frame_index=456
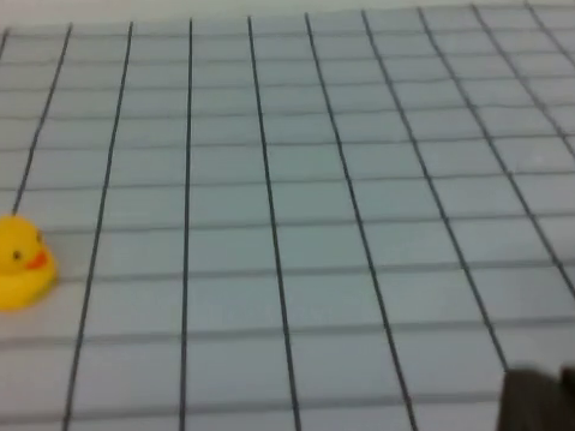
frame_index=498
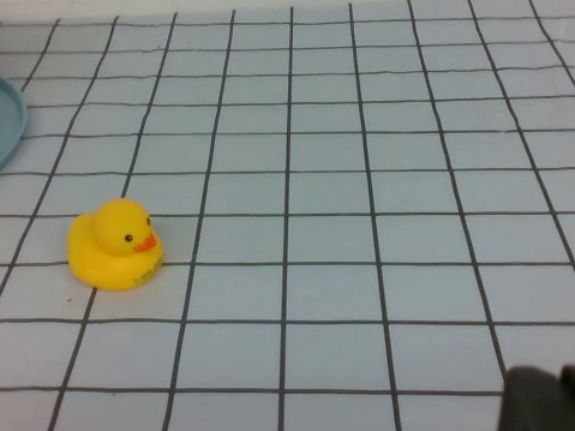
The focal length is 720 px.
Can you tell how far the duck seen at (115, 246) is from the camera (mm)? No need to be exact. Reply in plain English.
The camera is 292 millimetres from the duck seen at (115, 246).
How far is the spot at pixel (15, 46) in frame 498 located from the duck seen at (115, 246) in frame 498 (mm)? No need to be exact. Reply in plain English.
Looks like 223 millimetres.
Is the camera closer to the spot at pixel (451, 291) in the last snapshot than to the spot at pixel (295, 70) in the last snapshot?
yes
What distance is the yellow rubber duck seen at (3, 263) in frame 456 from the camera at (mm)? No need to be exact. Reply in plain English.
276 millimetres from the camera.
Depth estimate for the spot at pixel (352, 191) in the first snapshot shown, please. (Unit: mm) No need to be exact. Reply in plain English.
Approximately 361 millimetres.
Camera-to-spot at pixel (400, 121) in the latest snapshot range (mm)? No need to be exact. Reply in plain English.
It's roughly 394 millimetres from the lens.
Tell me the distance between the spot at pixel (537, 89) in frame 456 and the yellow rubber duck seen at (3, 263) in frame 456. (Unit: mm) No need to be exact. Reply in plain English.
They're about 322 millimetres apart.
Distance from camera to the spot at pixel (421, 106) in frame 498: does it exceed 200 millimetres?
yes
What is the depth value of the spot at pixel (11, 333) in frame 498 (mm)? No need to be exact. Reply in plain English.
The depth is 285 millimetres.
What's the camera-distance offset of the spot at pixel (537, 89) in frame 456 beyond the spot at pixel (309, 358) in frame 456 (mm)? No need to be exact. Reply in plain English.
Depth difference is 166 millimetres.
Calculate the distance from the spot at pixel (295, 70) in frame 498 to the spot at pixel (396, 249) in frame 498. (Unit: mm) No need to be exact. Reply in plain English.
Looks like 157 millimetres.
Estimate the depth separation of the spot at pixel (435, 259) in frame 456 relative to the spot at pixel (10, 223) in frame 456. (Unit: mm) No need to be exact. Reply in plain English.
46 millimetres more distance.
